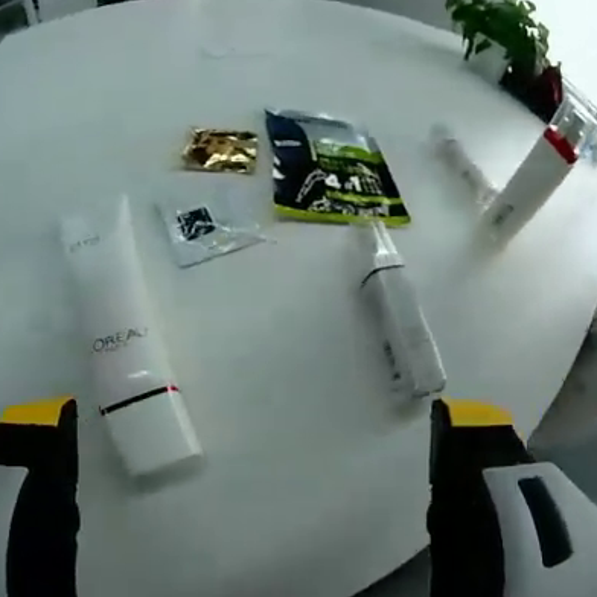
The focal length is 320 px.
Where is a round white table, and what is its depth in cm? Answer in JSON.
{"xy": [64, 92], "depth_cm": 33.0}
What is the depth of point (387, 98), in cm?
39.0
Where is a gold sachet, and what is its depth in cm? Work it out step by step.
Location: (221, 150)
Edge pixels: (183, 148), (256, 152)
Size in the image = √((256 − 183)² + (152 − 148)²) = 73 px
Real size ≈ 6.6 cm
Depth = focal length × real size / size in the image = 320 × 6.6 / 73 = 28.9 cm
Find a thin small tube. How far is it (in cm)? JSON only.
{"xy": [460, 165], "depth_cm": 29.4}
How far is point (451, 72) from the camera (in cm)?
57.1
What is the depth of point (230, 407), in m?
0.162
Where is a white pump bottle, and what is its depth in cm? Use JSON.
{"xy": [399, 312], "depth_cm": 17.7}
